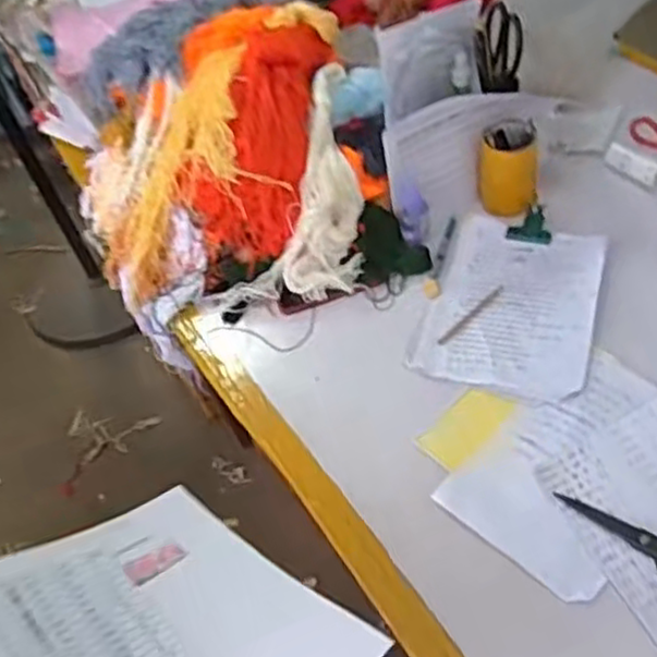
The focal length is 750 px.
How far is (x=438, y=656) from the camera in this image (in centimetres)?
74.2

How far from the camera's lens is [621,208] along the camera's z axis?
1.15 m

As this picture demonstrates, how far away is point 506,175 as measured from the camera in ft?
3.72

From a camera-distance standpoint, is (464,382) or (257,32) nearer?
(464,382)

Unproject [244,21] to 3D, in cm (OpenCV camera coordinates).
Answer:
(-12.7, -48.4, 121.5)

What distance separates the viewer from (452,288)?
1.08m

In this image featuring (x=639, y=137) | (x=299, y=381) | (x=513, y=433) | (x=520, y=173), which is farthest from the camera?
(x=639, y=137)

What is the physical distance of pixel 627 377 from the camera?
929mm

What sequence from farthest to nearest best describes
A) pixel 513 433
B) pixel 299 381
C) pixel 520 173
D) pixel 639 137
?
pixel 639 137 → pixel 520 173 → pixel 299 381 → pixel 513 433

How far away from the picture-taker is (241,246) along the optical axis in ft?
3.75

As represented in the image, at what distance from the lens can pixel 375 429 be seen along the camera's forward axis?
37.48 inches

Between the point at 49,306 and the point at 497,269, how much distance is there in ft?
4.77

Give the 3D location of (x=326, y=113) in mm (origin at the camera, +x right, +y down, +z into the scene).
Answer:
(1, -325, 1149)

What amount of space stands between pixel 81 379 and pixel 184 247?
92.1cm

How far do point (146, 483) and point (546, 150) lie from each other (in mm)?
1137

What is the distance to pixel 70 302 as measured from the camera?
2.13 metres

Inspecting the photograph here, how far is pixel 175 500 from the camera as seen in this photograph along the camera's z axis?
2.277 ft

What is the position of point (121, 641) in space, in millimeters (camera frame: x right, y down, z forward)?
(-150, 231, 572)

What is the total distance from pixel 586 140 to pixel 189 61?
682 mm

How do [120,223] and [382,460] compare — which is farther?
[120,223]

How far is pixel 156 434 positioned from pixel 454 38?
114.4cm

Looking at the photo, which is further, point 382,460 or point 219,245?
point 219,245

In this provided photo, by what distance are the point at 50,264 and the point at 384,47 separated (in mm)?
1446
